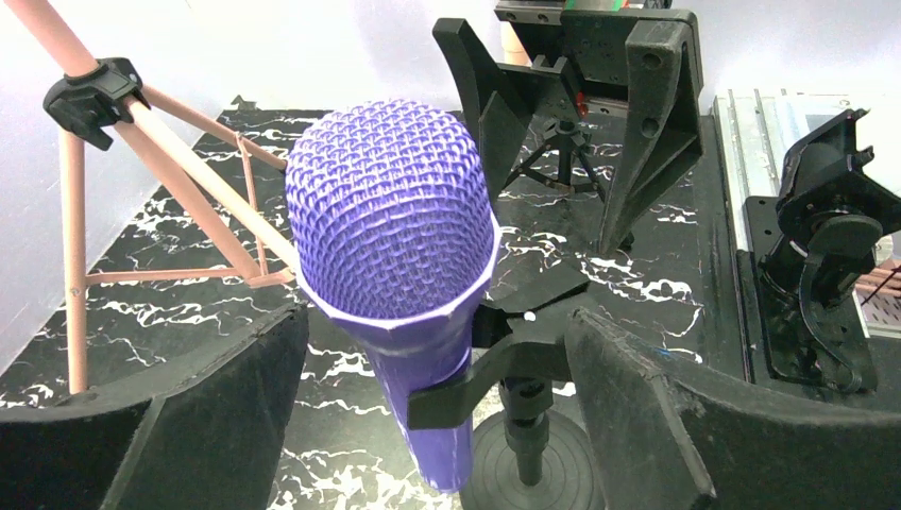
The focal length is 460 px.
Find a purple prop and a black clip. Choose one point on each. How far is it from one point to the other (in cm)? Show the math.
Purple prop: pixel (395, 227), depth ≈ 8.8 cm
Black clip: pixel (85, 98), depth ≈ 28.5 cm
Difference across the image ≈ 23.6 cm
Depth difference = 28.5 - 8.8 = 19.7 cm
Distance = √(difference across the image² + depth difference²) = √(23.6² + 19.7²) = 30.7 cm
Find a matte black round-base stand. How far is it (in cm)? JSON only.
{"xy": [533, 472], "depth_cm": 31.2}
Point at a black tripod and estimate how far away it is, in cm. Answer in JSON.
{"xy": [564, 138], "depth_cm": 45.2}
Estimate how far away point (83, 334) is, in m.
0.401
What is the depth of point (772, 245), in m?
0.432
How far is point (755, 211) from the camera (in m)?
0.460
